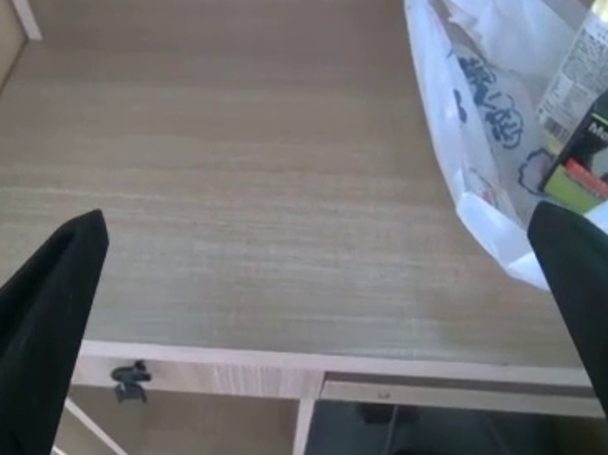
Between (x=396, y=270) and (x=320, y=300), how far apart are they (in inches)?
2.42

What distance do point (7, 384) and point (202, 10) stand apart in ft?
1.831

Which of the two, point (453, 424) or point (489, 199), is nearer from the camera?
point (489, 199)

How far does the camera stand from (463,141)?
37.7 centimetres

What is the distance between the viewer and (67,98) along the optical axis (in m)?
0.487

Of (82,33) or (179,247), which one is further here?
(82,33)

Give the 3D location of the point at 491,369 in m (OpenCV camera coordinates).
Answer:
(0.121, 0.094, 0.370)

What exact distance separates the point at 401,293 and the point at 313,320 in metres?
0.066

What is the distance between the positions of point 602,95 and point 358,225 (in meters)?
0.184

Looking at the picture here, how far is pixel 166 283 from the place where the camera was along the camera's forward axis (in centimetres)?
38.5

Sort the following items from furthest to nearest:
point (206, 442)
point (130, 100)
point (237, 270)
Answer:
point (206, 442), point (130, 100), point (237, 270)

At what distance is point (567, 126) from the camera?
0.455m

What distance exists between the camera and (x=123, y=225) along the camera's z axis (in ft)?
1.350

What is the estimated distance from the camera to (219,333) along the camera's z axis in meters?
0.366

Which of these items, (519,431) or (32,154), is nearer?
(32,154)

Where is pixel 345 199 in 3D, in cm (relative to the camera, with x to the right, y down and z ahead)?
(3.0, -2.1, 44.0)

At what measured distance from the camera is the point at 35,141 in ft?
1.494

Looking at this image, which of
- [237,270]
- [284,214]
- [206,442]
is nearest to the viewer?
[237,270]

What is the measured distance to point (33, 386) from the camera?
0.284 ft

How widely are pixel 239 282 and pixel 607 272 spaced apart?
0.304 m

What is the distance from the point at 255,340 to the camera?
14.32 inches

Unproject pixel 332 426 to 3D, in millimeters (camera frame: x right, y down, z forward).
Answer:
(47, 363, 998)
